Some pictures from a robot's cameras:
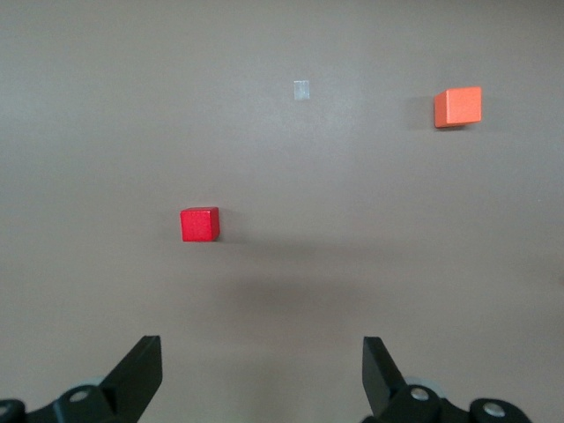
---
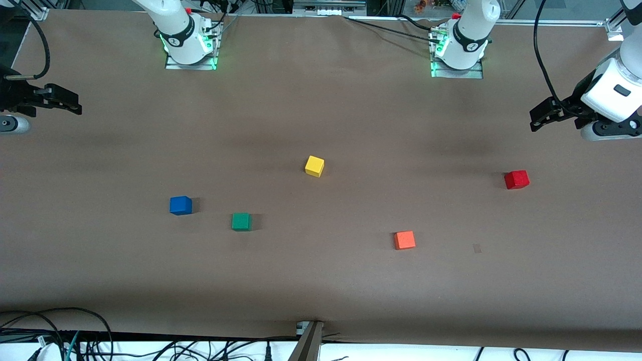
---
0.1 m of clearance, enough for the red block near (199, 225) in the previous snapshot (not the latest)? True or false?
true
